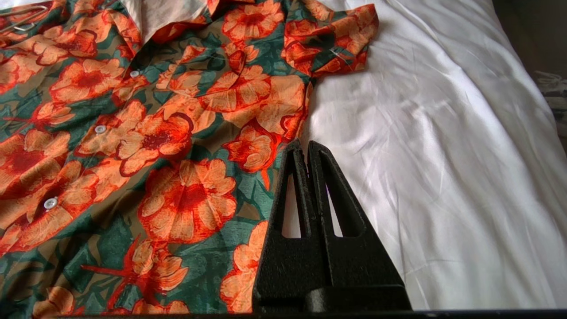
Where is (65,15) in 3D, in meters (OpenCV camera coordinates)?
(-0.389, -0.255, 0.505)

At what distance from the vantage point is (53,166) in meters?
0.328

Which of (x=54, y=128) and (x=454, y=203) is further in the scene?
(x=54, y=128)

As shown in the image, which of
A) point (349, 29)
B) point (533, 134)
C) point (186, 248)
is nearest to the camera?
point (186, 248)

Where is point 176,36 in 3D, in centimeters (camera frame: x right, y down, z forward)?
(-17.3, -19.4, 45.3)

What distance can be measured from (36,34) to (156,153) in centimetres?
35.8

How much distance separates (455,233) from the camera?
271 mm

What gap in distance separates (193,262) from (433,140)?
0.290m

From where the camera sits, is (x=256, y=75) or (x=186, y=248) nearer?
(x=186, y=248)

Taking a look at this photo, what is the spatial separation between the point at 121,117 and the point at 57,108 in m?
0.092

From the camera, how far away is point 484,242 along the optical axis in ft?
0.872

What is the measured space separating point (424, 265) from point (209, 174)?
0.234 meters

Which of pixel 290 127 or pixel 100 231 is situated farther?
pixel 290 127

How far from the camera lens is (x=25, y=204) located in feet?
1.004

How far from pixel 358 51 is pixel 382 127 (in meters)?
0.131

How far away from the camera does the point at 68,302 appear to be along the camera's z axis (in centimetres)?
25.5

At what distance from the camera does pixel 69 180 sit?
1.052 feet

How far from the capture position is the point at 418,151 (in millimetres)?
323

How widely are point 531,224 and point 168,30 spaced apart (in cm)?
52.7

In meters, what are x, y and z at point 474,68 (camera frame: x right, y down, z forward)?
(0.261, -0.125, 0.392)

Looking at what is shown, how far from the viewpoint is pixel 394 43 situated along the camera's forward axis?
1.394ft

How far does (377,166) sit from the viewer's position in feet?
1.039

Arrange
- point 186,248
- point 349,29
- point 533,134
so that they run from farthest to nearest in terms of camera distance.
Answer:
point 349,29 > point 533,134 > point 186,248
